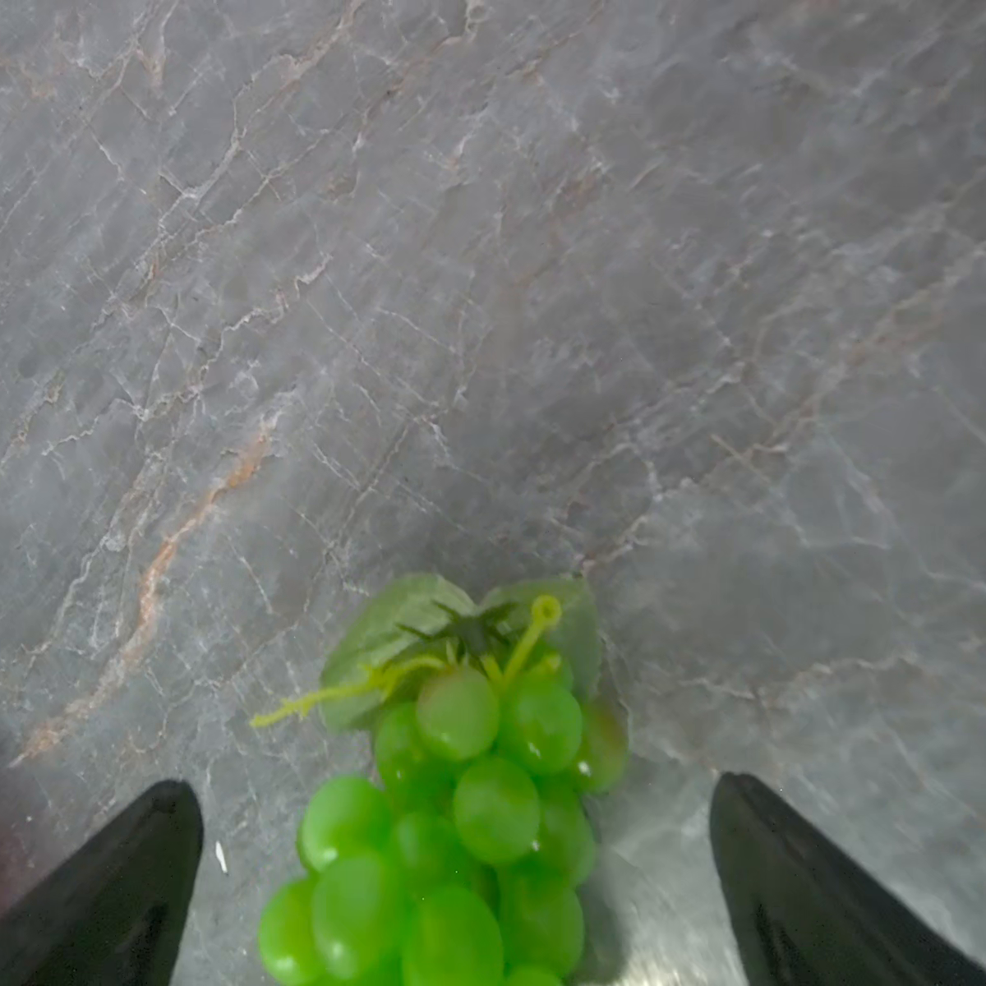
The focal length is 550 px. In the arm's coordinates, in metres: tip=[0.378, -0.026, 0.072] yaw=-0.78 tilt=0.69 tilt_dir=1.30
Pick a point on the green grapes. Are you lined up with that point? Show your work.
Green grapes: at (440, 903)
Where the gripper would land if lowered straight down: (475, 773)
Gap right in the image: about -0.004 m
Gap up in the image: about -0.018 m
Image right, in the arm's axes = (cos(yaw), sin(yaw)) = (cos(-0.78), sin(-0.78)) = (0.711, -0.703)
Image up, in the arm's axes = (-sin(yaw), cos(yaw)) = (0.703, 0.711)
Move = gap right * image right + gap up * image up = -0.004 * (0.711, -0.703) + (-0.018) * (0.703, 0.711) = (-0.015, -0.010) m
Target = tip + move = (0.378, -0.026) + (-0.015, -0.010) = (0.363, -0.036) m
Distance to move = sqrt((-0.015)^2 + (-0.010)^2) = 0.018 m
Lined up (within 0.02 m)? 0.018 < 0.02, so yes
